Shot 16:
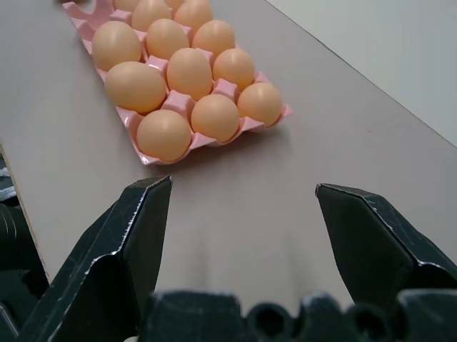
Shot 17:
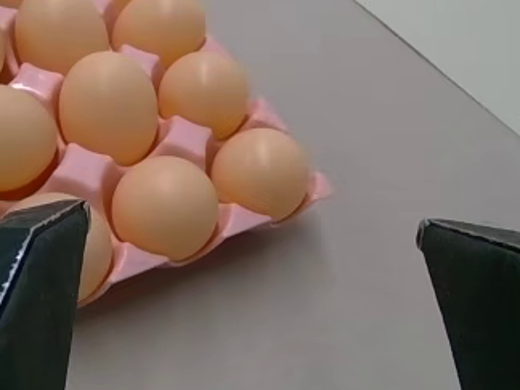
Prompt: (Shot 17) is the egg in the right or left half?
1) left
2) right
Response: 1

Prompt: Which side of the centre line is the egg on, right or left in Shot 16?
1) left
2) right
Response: 1

